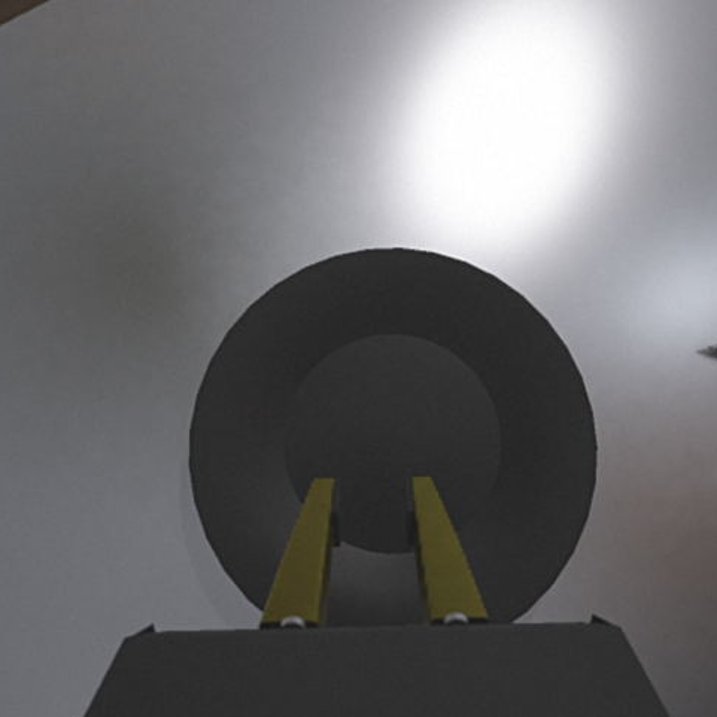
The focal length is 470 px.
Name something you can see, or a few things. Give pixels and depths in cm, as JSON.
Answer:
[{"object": "plate", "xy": [383, 412], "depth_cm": 24.5}]

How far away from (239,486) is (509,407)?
0.462 feet

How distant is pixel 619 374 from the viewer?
0.816ft

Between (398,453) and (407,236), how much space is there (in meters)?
0.122

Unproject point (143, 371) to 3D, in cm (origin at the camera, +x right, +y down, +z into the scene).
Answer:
(-11.4, 0.7, 25.7)

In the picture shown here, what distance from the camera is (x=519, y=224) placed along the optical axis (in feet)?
0.880

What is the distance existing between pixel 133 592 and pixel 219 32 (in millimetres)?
324

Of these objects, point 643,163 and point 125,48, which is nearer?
point 643,163

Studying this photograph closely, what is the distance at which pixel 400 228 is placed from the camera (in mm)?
270

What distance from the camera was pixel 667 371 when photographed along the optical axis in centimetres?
24.8

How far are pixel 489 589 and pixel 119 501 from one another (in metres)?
0.187

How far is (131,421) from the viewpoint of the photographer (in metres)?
0.252

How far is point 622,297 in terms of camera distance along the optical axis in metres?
0.258

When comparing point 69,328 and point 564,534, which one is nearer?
point 564,534

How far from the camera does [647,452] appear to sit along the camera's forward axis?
240 mm

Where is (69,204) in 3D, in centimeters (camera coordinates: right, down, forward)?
(-16.4, -8.7, 27.9)

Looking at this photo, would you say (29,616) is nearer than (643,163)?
Yes

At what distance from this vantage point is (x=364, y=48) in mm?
295
